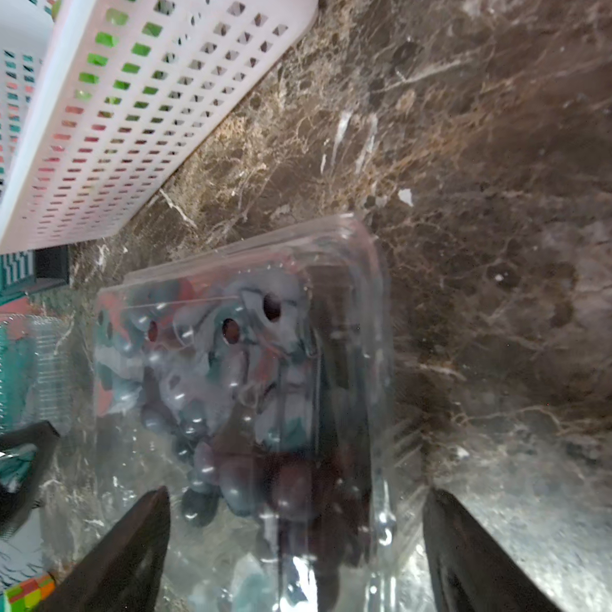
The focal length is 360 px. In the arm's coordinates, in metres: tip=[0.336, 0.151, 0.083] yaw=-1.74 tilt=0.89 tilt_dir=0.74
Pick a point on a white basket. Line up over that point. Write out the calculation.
White basket: pixel (162, 50)
Going straight down, the gripper lands at: (416, 442)
Offset right in the picture ≈ -0.075 m
Offset up in the picture ≈ 0.153 m
Picture right, in the arm's axes = (cos(yaw), sin(yaw)) = (cos(-1.74), sin(-1.74)) = (-0.168, -0.986)
Picture up, in the arm's axes = (-sin(yaw), cos(yaw)) = (0.986, -0.168)
Move = offset right × picture right + offset up × picture up = -0.075 × (-0.168, -0.986) + 0.153 × (0.986, -0.168) = (0.163, 0.048) m
Target = tip + move = (0.336, 0.151) + (0.163, 0.048) = (0.499, 0.199) m
Distance to move = √(0.163² + 0.048²) = 0.170 m
Lined up before moving (within 0.02 m)? 0.170 ≥ 0.02, so no
